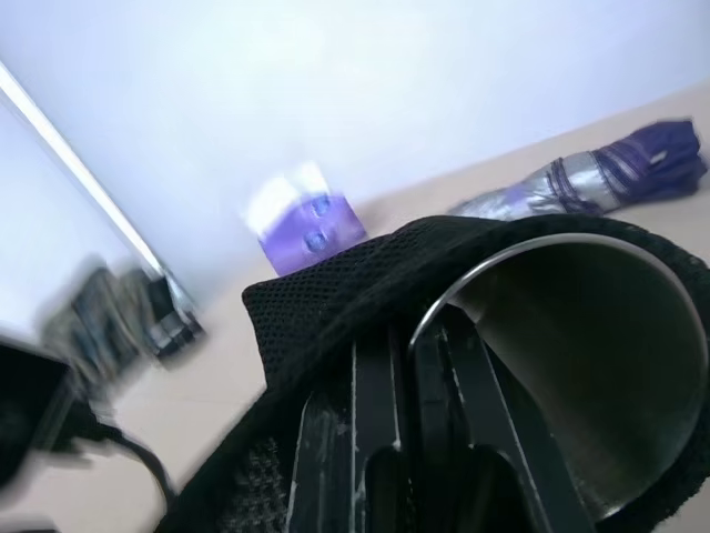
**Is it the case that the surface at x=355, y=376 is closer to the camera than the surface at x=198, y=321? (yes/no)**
yes

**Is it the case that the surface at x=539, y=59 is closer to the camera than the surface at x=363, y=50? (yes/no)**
yes

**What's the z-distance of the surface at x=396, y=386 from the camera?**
64 millimeters

